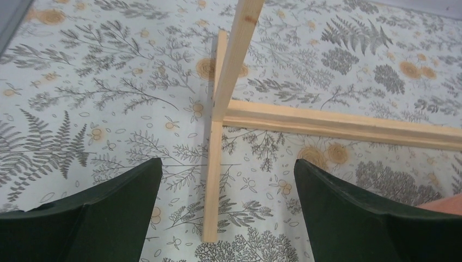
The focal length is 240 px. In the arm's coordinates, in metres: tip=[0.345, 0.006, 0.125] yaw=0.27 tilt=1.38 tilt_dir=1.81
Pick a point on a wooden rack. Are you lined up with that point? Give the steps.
Wooden rack: pixel (239, 54)
Spot straight below the gripper: (212, 196)
Error right in the picture ≈ 0.003 m
Error up in the picture ≈ 0.080 m
Picture right, in the arm's axes = (cos(yaw), sin(yaw)) = (cos(0.27), sin(0.27)) = (0.964, 0.267)
Picture up, in the arm's axes = (-sin(yaw), cos(yaw)) = (-0.267, 0.964)
Move = error right × picture right + error up × picture up = 0.003 × (0.964, 0.267) + 0.080 × (-0.267, 0.964) = (-0.018, 0.078) m
Goal = tip + move = (0.345, 0.006) + (-0.018, 0.078) = (0.327, 0.084) m
Length of the move = √((-0.018)² + 0.078²) = 0.080 m
Lined up (within 0.02 m)? 0.080 ≥ 0.02, so no
